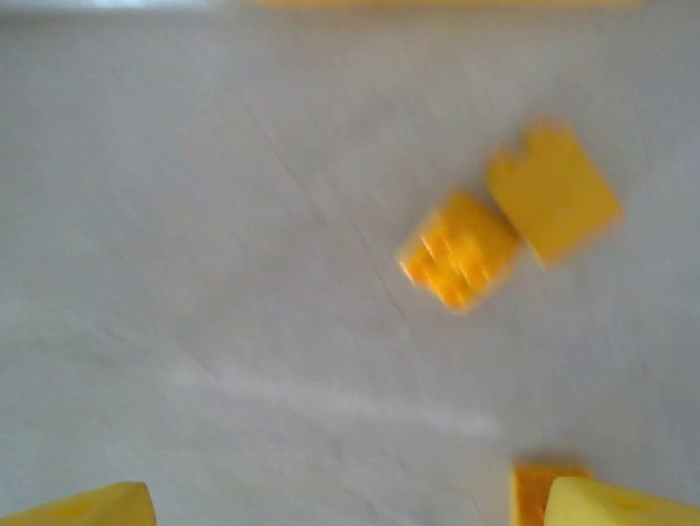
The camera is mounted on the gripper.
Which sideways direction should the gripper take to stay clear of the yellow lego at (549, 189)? left
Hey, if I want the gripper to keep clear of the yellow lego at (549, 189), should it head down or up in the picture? down
